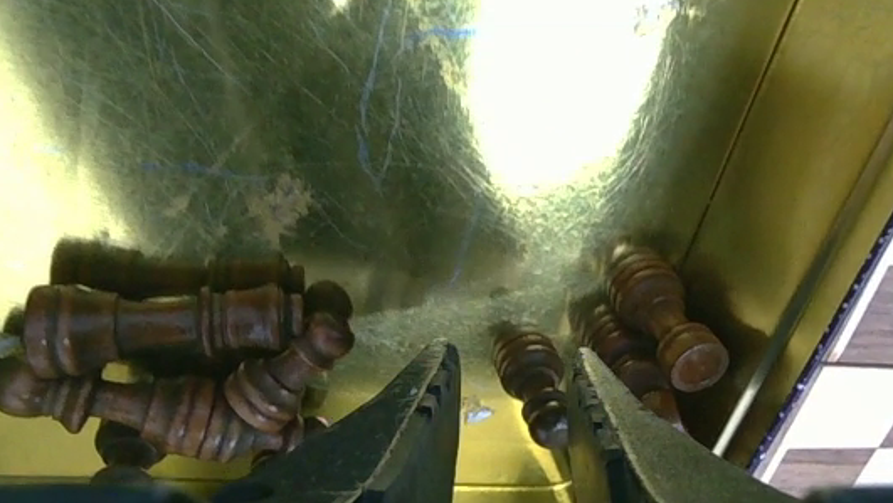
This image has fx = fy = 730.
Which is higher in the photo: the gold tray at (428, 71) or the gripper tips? the gold tray at (428, 71)
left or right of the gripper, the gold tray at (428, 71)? left
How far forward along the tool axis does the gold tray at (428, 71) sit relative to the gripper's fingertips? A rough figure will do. 3 centimeters
